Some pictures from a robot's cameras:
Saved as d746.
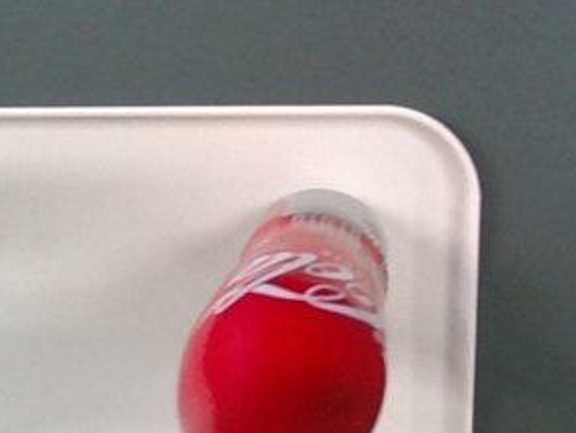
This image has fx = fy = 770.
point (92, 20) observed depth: 28.9 cm
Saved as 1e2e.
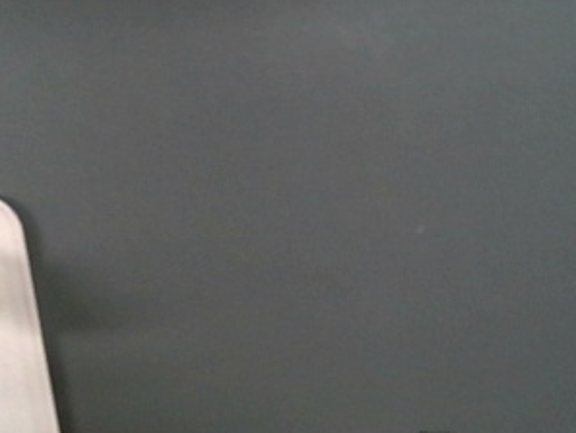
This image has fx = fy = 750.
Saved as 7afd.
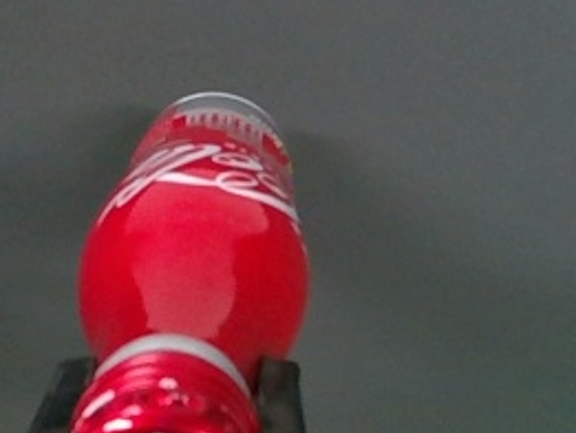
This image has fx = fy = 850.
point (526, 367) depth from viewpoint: 39.6 cm
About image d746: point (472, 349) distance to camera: 30.0 cm
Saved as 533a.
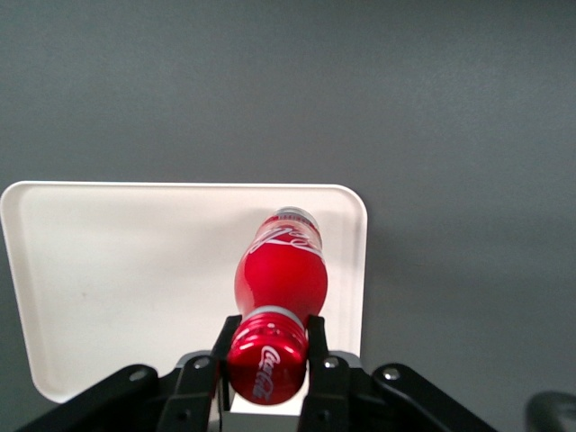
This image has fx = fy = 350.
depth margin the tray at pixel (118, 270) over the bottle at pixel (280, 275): 21.1 cm
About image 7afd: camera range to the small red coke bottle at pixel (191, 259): 16.7 cm
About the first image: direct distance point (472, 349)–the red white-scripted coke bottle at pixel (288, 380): 15.2 cm
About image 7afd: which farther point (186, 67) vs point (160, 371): Point (186, 67)
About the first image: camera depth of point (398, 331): 30.4 cm
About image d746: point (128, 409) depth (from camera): 32.4 cm
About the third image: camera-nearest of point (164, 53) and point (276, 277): Point (276, 277)
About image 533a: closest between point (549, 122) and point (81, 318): Point (549, 122)
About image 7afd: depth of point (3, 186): 35.6 cm
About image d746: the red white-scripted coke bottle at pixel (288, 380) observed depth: 16.8 cm
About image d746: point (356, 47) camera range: 28.2 cm
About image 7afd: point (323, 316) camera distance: 38.3 cm
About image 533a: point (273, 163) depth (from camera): 34.5 cm
